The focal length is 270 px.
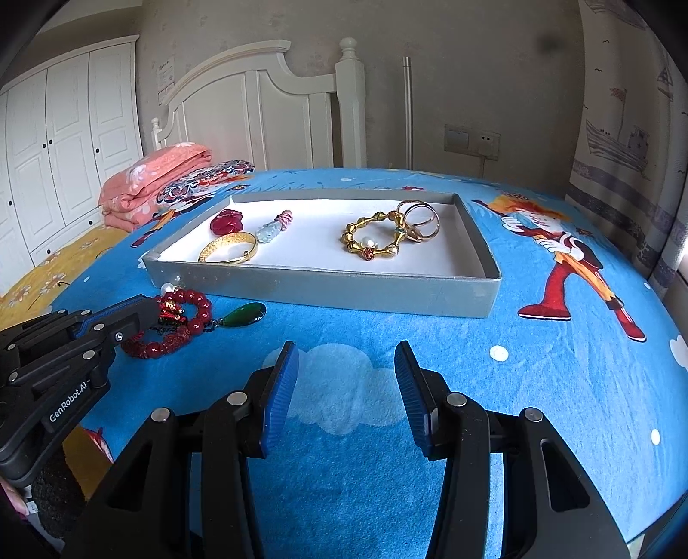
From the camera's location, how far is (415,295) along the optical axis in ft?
0.515

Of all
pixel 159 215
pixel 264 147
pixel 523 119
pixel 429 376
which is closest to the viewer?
pixel 429 376

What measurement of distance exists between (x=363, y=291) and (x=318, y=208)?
0.173 m

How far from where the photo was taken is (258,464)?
0.310 feet

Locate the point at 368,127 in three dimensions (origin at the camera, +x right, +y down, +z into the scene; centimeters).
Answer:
(7.5, -52.9, 78.5)

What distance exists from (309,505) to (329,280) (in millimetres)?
124

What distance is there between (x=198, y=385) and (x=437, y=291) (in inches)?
6.00

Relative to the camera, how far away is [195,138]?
1110 millimetres

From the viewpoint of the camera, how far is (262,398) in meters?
0.078

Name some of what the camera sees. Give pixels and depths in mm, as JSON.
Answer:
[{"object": "green drop pendant", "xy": [245, 314], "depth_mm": 171}, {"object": "grey tray", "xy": [327, 290], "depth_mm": 167}]

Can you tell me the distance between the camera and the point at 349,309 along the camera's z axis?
0.177 m

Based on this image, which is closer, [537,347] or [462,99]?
[537,347]

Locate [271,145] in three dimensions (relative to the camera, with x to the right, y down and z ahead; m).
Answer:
(-0.303, -0.562, 0.941)

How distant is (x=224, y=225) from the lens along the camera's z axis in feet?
0.892

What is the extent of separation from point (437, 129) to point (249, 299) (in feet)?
2.577

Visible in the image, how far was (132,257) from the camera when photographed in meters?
0.279

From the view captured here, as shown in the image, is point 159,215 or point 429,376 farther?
point 159,215

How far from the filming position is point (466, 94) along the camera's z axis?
579 millimetres
